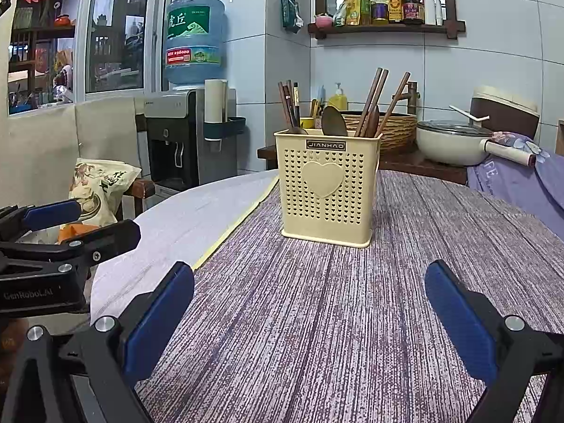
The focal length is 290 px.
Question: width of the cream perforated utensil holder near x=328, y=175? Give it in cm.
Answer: 13.2cm

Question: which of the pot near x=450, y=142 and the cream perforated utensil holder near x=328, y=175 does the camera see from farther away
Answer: the pot

